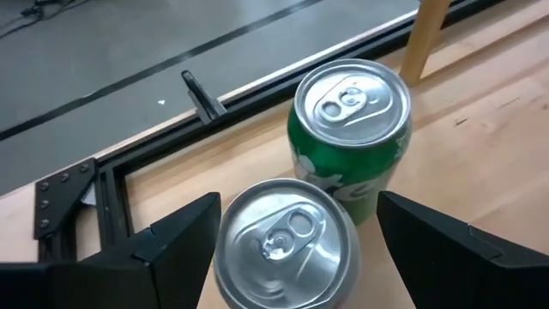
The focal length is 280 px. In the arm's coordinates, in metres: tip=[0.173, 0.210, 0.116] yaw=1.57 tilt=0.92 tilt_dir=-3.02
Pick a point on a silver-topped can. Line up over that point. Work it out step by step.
Silver-topped can: pixel (283, 245)
Spot straight below the gripper: (303, 210)
Gap right in the picture ~ -0.009 m
Gap up in the picture ~ -0.013 m
Picture right, in the arm's axes = (cos(yaw), sin(yaw)) = (cos(1.57), sin(1.57)) = (0.001, 1.000)
Picture up, in the arm's axes = (-sin(yaw), cos(yaw)) = (-1.000, 0.001)
Move = gap right * picture right + gap up * picture up = -0.009 * (0.001, 1.000) + (-0.013) * (-1.000, 0.001) = (0.013, -0.009) m
Target = tip + move = (0.173, 0.210) + (0.013, -0.009) = (0.186, 0.201) m
Length of the move = sqrt(0.013**2 + (-0.009)**2) = 0.016 m
Lined up before moving (within 0.02 m)? 0.016 < 0.02, so yes
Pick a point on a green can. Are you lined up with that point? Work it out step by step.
Green can: pixel (353, 129)
Spot straight below the gripper: (303, 210)
Gap right in the picture ~ 0.024 m
Gap up in the picture ~ 0.034 m
Picture right, in the arm's axes = (cos(yaw), sin(yaw)) = (cos(1.57), sin(1.57)) = (0.001, 1.000)
Picture up, in the arm's axes = (-sin(yaw), cos(yaw)) = (-1.000, 0.001)
Move = gap right * picture right + gap up * picture up = 0.024 * (0.001, 1.000) + 0.034 * (-1.000, 0.001) = (-0.034, 0.024) m
Target = tip + move = (0.173, 0.210) + (-0.034, 0.024) = (0.139, 0.234) m
Length of the move = sqrt((-0.034)**2 + 0.024**2) = 0.042 m
Lined up (within 0.02 m)? 0.042 >= 0.02, so no
